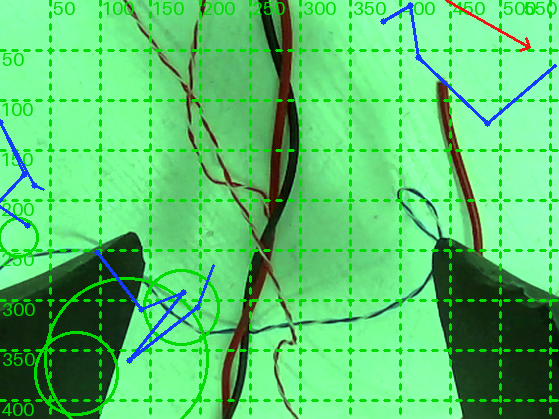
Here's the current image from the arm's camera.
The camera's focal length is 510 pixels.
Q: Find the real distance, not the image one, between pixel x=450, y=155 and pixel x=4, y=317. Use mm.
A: I get 141 mm.
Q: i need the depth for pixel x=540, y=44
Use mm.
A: Maybe 160 mm.
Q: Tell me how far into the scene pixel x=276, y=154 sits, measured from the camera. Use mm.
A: About 172 mm.
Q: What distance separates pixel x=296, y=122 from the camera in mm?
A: 169 mm from the camera.
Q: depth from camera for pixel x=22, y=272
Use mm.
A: Approximately 188 mm.
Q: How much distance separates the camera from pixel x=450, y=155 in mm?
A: Roughly 172 mm.
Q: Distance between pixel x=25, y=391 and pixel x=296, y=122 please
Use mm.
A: About 111 mm.
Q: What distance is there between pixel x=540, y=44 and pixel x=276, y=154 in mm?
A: I'd say 95 mm.
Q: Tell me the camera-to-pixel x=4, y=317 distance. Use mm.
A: It's about 87 mm away.
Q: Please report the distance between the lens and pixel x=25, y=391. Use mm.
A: Somewhere near 91 mm.
